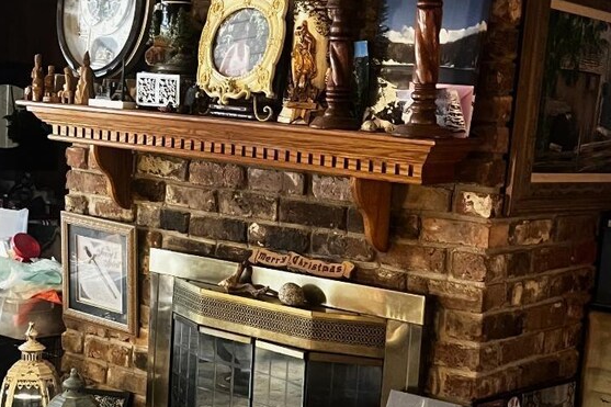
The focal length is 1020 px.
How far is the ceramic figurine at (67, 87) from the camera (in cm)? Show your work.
Edge pixels: (68, 67), (63, 103)
Actual size ~ 12.2 cm
Size in pixels = sqrt((68 - 63)**2 + (103 - 67)**2) = 36 px
Distance from the camera = focal length * actual size / size in pixels = 1020 * 12.2 / 36 = 345.7 cm
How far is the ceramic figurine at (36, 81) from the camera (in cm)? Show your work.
Edge pixels: (41, 55), (31, 101)
Actual size ~ 15.7 cm
Size in pixels = sqrt((41 - 31)**2 + (101 - 55)**2) = 47 px
Distance from the camera = focal length * actual size / size in pixels = 1020 * 15.7 / 47 = 340.7 cm
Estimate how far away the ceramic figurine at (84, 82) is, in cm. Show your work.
Edge pixels: (87, 52), (78, 105)
Actual size ~ 17.1 cm
Size in pixels = sqrt((87 - 78)**2 + (105 - 52)**2) = 54 px
Distance from the camera = focal length * actual size / size in pixels = 1020 * 17.1 / 54 = 323.0 cm
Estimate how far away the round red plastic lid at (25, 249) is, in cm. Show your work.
Edge pixels: (10, 247), (40, 247)
Actual size ~ 12.6 cm
Size in pixels = 40 - 10 = 30 px
Distance from the camera = focal length * actual size / size in pixels = 1020 * 12.6 / 30 = 428.4 cm
